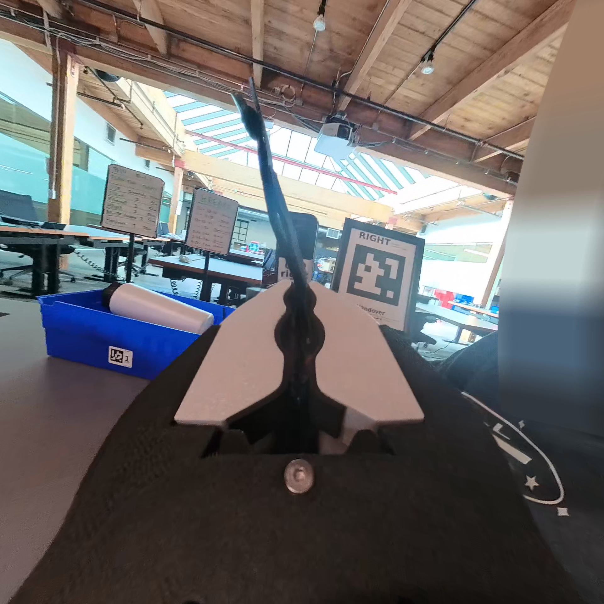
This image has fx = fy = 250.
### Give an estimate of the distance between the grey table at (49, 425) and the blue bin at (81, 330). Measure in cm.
16 centimetres.

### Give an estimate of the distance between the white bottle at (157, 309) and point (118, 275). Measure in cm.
408 centimetres.

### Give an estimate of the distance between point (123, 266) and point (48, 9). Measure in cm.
312 centimetres.

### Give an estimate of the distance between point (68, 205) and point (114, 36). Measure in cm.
233 centimetres.

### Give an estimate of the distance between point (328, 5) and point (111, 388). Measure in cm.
381 centimetres.

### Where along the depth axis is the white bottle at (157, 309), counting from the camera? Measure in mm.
498 millimetres.

